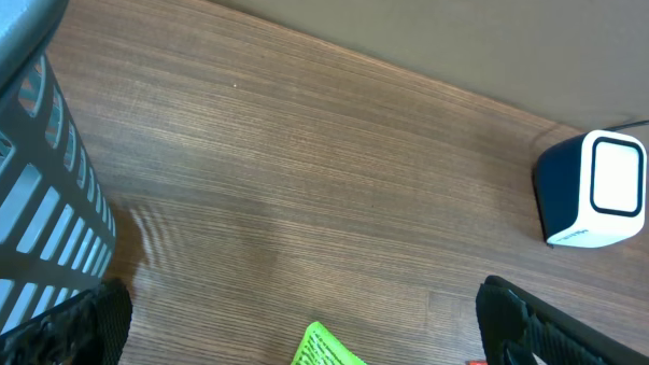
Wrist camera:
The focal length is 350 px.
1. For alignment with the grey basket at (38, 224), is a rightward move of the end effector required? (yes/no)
no
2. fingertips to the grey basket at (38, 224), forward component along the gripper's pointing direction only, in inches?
Around 2.2 in to go.
